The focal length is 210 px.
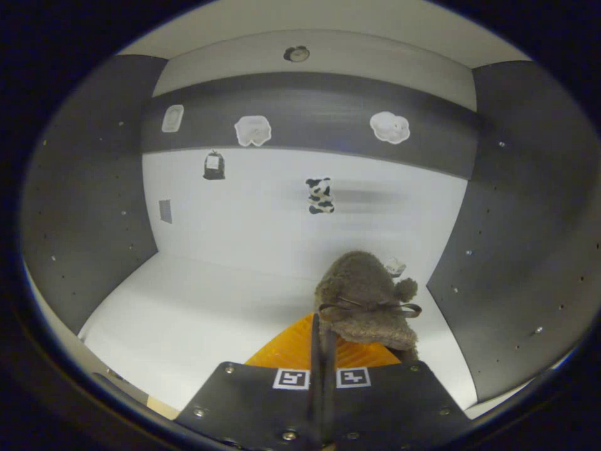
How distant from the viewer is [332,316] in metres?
0.11

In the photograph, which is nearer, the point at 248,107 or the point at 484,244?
the point at 484,244

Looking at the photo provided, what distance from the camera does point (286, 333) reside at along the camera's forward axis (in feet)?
0.35

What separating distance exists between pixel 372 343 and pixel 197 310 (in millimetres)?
226

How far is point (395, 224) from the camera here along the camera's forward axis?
0.25 m

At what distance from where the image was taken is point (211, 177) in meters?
0.25

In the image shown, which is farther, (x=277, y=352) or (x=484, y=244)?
(x=484, y=244)

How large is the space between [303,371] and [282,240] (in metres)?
0.23

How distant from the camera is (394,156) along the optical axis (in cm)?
20.9

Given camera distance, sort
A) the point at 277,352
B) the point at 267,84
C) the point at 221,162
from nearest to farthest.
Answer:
the point at 277,352
the point at 267,84
the point at 221,162

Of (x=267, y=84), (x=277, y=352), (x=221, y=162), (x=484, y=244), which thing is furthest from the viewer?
(x=221, y=162)

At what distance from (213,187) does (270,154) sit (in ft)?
0.32

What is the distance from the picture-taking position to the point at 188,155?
0.787ft

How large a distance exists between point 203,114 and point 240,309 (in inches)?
11.79

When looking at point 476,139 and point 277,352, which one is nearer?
point 277,352

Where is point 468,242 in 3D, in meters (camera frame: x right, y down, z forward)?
(0.218, 0.023, 0.193)

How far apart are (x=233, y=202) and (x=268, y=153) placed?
9.0 cm

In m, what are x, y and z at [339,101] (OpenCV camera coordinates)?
(0.040, -0.166, 0.189)

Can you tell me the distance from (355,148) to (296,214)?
12.2cm

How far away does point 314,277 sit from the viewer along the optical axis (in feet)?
0.99

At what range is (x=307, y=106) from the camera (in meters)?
0.20

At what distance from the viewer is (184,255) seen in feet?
1.06

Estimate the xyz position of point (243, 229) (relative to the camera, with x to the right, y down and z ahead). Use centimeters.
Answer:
(-8.4, 0.6, 28.3)
